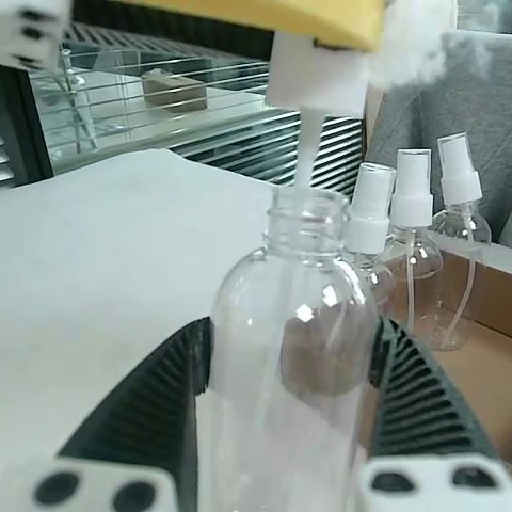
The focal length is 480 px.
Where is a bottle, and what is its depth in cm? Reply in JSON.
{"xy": [293, 315], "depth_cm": 11.7}
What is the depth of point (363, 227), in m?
0.222
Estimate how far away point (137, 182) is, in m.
0.665
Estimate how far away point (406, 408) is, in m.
0.096
